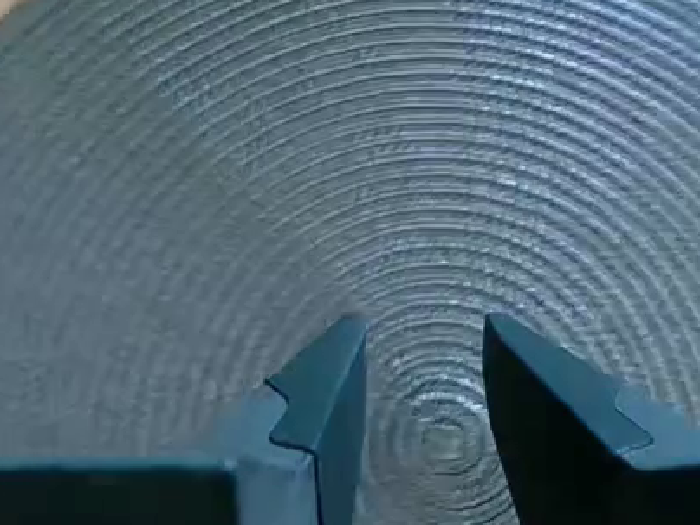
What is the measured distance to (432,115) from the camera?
0.539ft

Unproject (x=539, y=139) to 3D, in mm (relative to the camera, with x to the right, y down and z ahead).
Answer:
(56, -36, 162)

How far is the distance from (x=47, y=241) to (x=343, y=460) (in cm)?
12.9

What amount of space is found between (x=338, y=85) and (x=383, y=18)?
0.086 ft

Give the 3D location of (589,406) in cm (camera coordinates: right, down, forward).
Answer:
(3.0, 1.8, 6.8)

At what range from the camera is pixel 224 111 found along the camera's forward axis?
0.550 ft

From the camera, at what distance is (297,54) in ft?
0.554

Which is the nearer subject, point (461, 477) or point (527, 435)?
point (527, 435)

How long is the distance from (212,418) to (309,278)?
4.6 cm

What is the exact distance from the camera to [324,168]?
0.537 ft

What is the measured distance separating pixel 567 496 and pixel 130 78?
161 mm

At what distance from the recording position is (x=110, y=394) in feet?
0.519

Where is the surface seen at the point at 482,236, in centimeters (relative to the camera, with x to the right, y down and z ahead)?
(3.8, -0.8, 15.9)

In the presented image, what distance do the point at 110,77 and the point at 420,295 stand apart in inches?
4.48

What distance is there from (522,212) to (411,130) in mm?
40

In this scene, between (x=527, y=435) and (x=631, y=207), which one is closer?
(x=527, y=435)

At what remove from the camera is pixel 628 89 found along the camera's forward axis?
162 millimetres

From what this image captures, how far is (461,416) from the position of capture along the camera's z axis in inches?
6.03

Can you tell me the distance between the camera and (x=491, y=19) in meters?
0.168

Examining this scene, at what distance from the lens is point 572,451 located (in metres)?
0.068

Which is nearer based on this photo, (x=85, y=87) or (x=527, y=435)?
(x=527, y=435)
